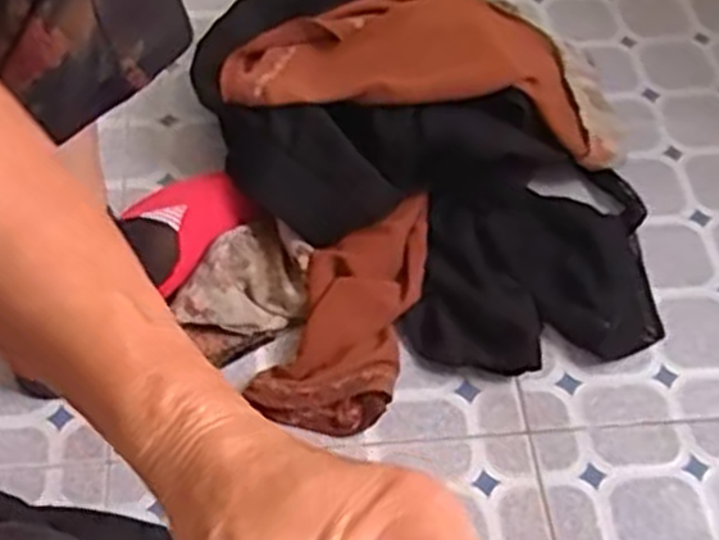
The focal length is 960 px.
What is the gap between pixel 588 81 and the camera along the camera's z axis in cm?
84.1

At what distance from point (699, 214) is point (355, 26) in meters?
0.332

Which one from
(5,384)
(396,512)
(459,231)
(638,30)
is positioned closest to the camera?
(396,512)

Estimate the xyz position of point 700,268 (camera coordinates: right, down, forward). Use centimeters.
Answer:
(27.9, -0.1, 79.7)

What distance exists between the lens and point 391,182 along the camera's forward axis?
762 mm

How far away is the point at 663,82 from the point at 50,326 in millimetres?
748

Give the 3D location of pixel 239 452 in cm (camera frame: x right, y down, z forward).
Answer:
(-3.7, 5.5, 29.1)

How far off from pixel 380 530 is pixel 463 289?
47.9 cm

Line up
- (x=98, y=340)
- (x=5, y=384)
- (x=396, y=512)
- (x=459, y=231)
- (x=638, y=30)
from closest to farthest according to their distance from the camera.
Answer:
(x=396, y=512), (x=98, y=340), (x=5, y=384), (x=459, y=231), (x=638, y=30)

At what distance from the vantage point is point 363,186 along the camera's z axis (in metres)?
0.730

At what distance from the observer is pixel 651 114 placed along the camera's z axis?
35.40 inches

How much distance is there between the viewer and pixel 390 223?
29.88 inches

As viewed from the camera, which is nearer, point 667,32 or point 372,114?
point 372,114

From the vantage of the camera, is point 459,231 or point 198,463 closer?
point 198,463

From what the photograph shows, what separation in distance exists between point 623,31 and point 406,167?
0.334 metres

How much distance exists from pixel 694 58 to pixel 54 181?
76.8 cm

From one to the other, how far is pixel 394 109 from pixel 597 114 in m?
0.185

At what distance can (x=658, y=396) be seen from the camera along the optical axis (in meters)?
0.721

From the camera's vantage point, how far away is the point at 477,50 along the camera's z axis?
0.804m

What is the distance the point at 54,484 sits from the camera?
0.659 m

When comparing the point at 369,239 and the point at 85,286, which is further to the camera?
the point at 369,239

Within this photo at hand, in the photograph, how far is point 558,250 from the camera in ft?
2.486

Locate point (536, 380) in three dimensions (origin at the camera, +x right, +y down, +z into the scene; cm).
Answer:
(13.2, 8.3, 72.6)
